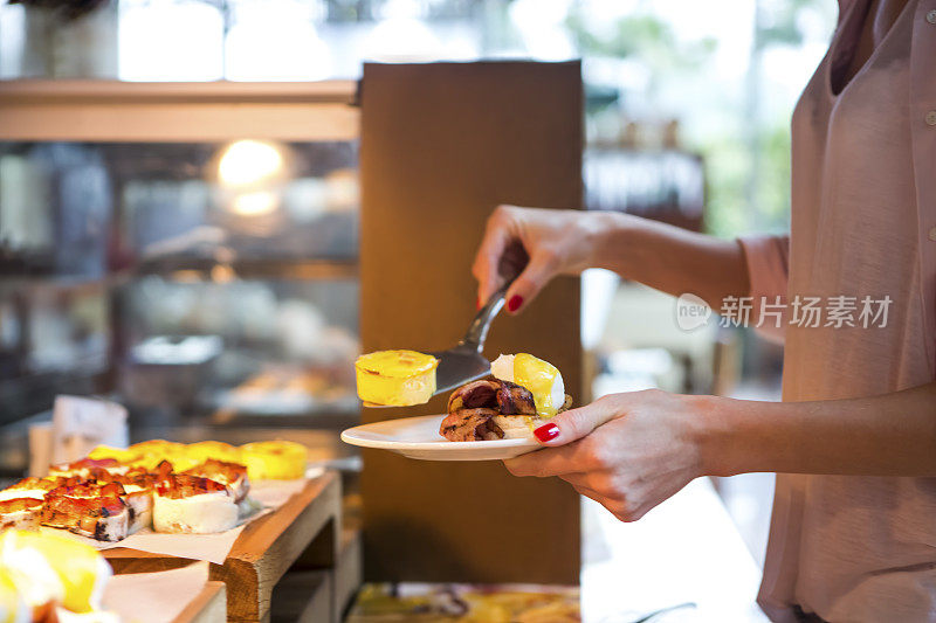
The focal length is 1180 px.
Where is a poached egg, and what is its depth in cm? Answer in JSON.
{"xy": [532, 380], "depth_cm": 106.5}
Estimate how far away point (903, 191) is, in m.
1.118
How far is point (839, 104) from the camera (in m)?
1.157
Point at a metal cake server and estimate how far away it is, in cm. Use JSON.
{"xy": [477, 332], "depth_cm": 121.5}
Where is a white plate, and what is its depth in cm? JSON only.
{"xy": [431, 441], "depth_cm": 104.0}
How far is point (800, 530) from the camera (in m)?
1.221
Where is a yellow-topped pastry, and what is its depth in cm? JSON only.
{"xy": [396, 378], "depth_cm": 105.4}
